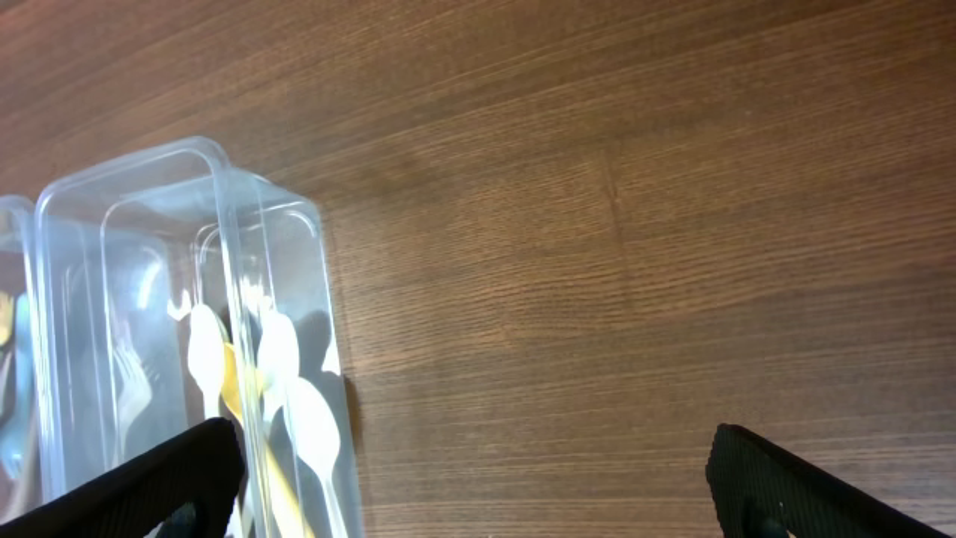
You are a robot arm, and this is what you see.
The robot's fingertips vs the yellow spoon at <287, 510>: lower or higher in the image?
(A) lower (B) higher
B

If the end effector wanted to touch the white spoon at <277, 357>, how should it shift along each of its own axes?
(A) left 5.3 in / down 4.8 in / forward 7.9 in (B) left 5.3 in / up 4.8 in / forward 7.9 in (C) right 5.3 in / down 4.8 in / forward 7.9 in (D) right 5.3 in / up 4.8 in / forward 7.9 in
A

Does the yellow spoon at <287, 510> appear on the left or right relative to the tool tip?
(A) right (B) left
B

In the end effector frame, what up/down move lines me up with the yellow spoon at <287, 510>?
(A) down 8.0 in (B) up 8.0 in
A

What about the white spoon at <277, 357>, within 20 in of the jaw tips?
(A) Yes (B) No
A

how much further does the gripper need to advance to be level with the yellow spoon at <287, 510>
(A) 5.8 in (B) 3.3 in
A

